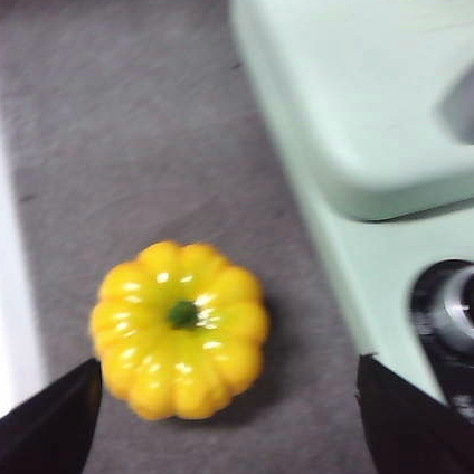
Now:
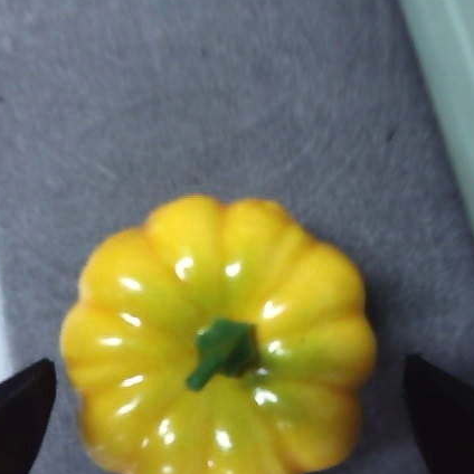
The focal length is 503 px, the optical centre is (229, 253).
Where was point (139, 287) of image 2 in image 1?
[135, 287]
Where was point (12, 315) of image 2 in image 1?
[43, 330]
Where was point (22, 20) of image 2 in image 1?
[49, 149]
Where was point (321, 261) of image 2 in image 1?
[233, 272]
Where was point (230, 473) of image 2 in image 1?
[189, 382]
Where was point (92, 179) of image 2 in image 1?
[95, 243]
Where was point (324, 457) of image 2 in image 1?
[239, 374]
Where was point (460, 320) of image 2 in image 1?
[325, 319]
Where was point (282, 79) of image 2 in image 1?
[213, 182]
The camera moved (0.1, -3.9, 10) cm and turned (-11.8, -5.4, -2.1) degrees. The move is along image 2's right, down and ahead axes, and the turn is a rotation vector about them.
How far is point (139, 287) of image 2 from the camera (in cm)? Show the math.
Same point in image 1: (135, 287)
Lens distortion: small
Without the rotation = (135, 287) rotated by (11.8, 5.4, 2.1) degrees = (184, 180)
Shift in y = 180 - 287 = -107 px
Pixels from centre = 180 - 253 = -73 px
Depth = (focal length * move down - pixels from centre * move ahead) / shift = (503 * (-3.9) - (-73) * 10) / (-107) = (-1961.7 - (-730)) / (-107) = -1231.7 / (-107) = 11.5 cm
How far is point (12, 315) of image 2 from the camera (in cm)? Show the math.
Same point in image 1: (43, 330)
Lens distortion: small
Without the rotation = (43, 330) rotated by (11.8, 5.4, 2.1) degrees = (96, 219)
Shift in y = 219 - 315 = -96 px
Pixels from centre = 219 - 253 = -34 px
Depth = (focal length * move down - pixels from centre * move ahead) / shift = (503 * (-3.9) - (-34) * 10) / (-96) = (-1961.7 - (-340)) / (-96) = -1621.7 / (-96) = 16.9 cm
